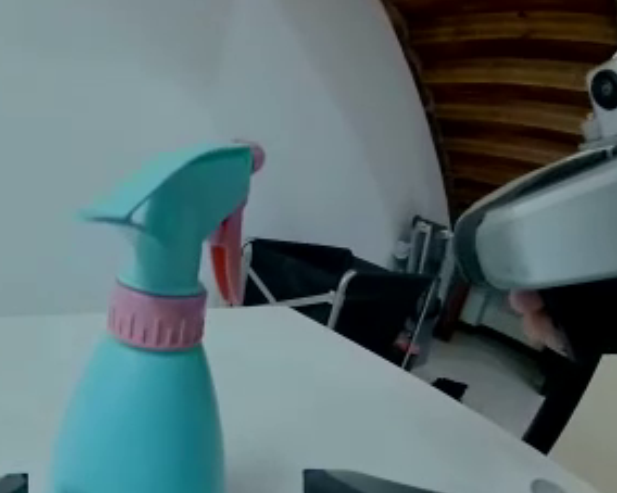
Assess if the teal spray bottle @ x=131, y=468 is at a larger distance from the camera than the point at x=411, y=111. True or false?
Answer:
false
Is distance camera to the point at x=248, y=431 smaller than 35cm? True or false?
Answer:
true
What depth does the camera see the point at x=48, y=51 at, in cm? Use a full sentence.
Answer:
Seen from the camera, the point at x=48, y=51 lies at a depth of 72.4cm.
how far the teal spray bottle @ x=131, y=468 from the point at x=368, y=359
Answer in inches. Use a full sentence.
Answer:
A string stretched from the teal spray bottle @ x=131, y=468 to the point at x=368, y=359 would measure 18.0in.
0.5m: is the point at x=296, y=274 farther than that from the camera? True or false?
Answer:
true
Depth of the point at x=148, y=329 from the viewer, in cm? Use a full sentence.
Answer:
Relative to the camera, the point at x=148, y=329 sits at a depth of 7.9cm.
